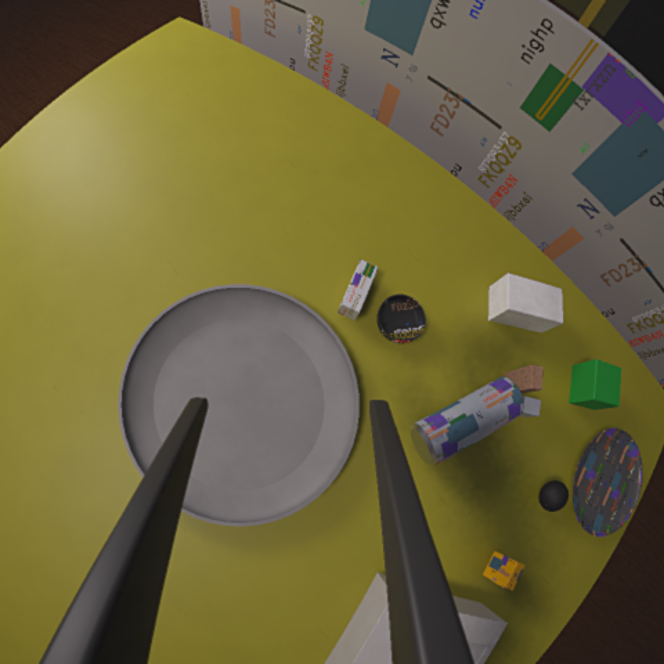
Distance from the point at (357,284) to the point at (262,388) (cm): 16
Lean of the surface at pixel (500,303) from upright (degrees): 0
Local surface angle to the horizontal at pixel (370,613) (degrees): 90
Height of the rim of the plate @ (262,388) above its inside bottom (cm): 2
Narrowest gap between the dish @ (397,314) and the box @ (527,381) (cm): 13
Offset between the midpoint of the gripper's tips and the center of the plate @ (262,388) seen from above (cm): 6
